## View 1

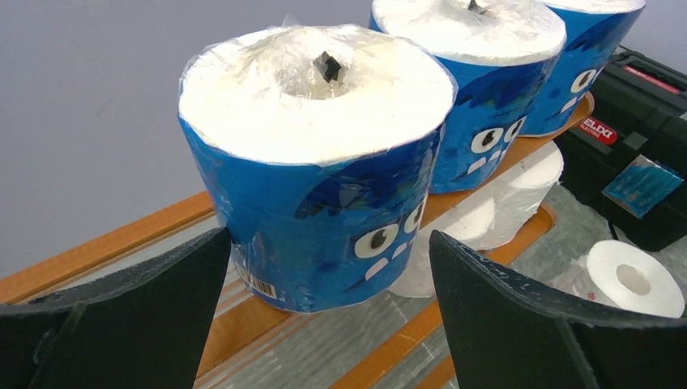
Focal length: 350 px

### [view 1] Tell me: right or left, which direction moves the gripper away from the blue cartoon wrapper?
Left

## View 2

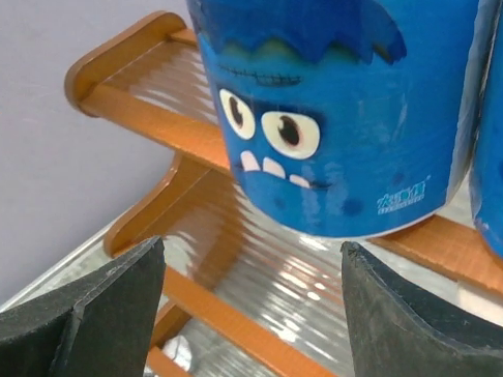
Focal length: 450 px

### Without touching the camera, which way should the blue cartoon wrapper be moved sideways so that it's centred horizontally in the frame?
Left

